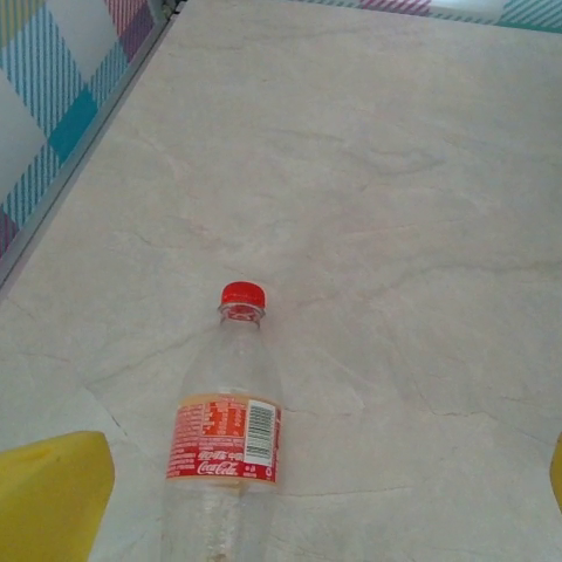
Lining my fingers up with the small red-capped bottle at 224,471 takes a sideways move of 5 cm left.
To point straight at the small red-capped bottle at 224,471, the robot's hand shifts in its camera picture down.
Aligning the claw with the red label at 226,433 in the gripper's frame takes 5 cm left and 11 cm down.
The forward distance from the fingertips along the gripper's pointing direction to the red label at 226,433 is 11 cm.
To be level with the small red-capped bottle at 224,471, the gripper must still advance 10 cm.
